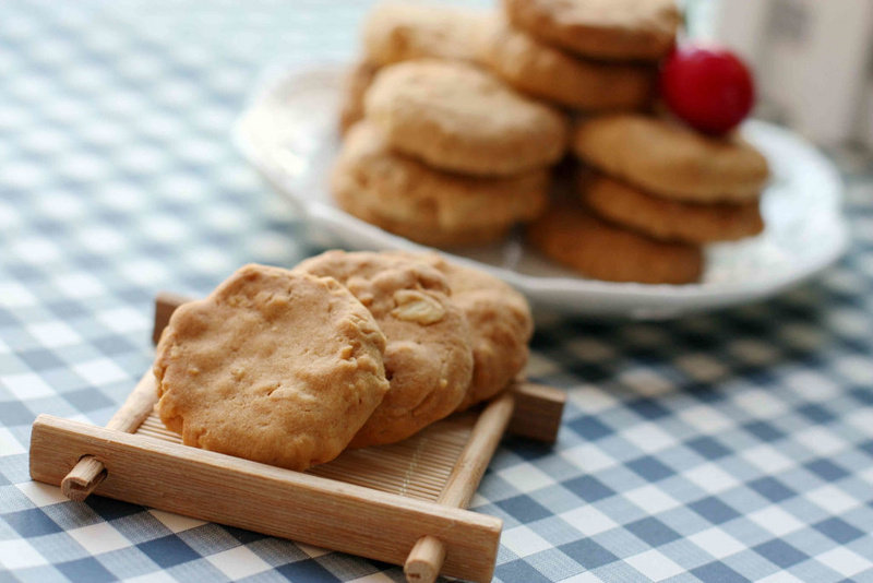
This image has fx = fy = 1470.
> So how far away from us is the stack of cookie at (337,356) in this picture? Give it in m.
0.313 m
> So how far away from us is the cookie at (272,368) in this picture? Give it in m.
0.317 m
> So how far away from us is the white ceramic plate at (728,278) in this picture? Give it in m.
0.461 m
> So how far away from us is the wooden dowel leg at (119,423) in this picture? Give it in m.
0.321 m
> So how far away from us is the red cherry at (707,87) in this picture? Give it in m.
0.437 m
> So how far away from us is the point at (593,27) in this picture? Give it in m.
0.432 m
